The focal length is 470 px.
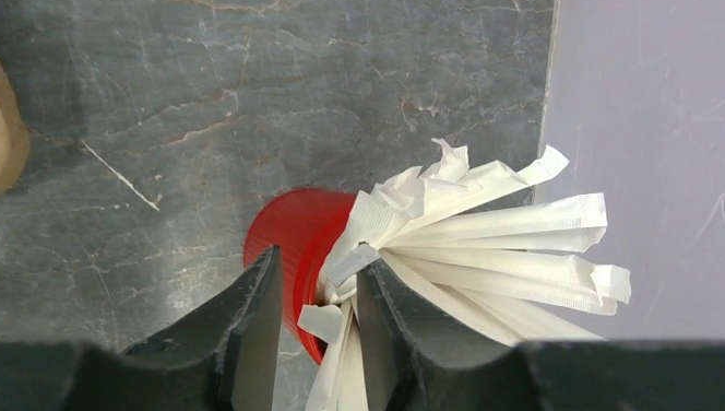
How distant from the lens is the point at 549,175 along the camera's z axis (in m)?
0.206

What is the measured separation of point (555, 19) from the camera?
0.478 meters

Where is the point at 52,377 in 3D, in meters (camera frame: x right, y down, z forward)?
(-0.021, 0.012, 0.031)

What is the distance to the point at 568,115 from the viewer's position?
0.505 m

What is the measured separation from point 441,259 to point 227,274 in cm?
17.6

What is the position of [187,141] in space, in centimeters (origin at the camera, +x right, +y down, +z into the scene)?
(-12.8, -4.7, 33.4)

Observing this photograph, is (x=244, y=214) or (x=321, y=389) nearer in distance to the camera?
(x=321, y=389)

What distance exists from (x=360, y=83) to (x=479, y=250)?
7.97 inches

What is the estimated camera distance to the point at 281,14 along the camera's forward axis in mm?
358

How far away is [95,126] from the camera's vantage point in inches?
12.09

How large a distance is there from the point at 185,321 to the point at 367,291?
0.146 feet

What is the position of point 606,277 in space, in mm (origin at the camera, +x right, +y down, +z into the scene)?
(104, 31, 211)

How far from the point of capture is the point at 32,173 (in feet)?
0.960

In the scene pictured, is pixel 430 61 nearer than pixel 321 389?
No

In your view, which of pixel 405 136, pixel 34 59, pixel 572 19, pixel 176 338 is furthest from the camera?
pixel 572 19

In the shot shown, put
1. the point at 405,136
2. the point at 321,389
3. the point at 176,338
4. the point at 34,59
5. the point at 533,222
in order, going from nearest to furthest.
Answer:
1. the point at 176,338
2. the point at 321,389
3. the point at 533,222
4. the point at 34,59
5. the point at 405,136

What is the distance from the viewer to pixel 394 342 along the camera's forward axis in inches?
3.09

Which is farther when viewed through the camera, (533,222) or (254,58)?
(254,58)

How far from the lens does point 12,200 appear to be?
28.9 centimetres

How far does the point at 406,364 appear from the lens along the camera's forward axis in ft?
0.206

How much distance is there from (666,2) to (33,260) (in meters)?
0.542

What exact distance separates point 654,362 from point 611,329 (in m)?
0.469

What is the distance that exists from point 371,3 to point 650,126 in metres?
0.265
